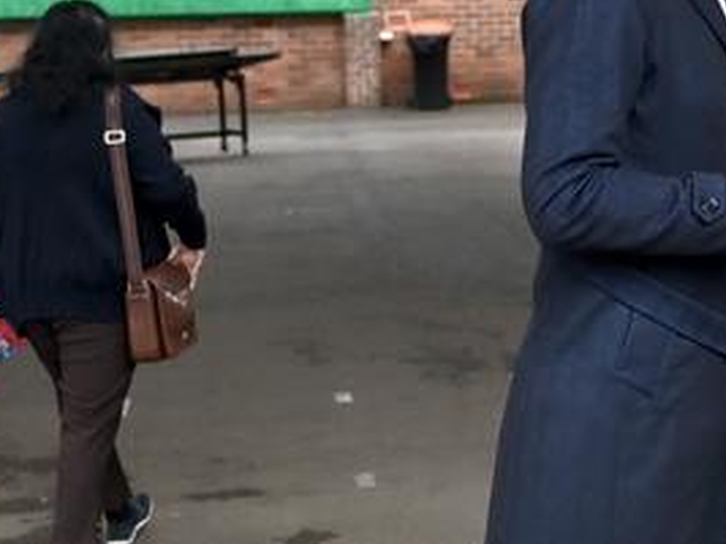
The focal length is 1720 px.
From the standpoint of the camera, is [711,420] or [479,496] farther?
[479,496]

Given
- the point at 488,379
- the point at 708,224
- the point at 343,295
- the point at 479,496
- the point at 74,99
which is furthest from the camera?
the point at 343,295

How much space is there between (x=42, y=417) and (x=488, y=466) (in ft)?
6.64

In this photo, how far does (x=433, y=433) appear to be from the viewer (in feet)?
22.0

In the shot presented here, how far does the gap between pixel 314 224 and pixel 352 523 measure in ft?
20.5

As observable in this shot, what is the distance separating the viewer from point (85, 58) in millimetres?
4932

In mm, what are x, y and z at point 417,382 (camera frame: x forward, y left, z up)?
(7497, -237, -477)

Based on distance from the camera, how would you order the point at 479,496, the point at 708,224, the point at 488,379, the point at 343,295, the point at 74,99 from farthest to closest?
the point at 343,295 → the point at 488,379 → the point at 479,496 → the point at 74,99 → the point at 708,224

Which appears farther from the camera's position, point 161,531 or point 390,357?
point 390,357

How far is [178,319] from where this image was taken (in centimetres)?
503

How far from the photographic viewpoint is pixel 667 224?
2534 millimetres

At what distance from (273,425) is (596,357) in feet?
14.2

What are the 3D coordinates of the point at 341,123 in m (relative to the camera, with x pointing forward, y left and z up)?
(18.45, 0.23, 1.58)

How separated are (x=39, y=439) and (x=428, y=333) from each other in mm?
2204

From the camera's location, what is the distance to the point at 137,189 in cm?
501

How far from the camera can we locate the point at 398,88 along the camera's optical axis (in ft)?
64.7

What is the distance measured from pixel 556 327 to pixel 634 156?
316 mm

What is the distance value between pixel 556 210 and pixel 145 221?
2688 millimetres

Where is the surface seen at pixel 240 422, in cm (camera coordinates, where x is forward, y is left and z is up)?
(701, 49, -60)

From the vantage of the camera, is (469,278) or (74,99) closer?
(74,99)

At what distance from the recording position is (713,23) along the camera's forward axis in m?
2.69

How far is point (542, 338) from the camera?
2.80 meters

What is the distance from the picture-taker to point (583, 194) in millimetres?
2536
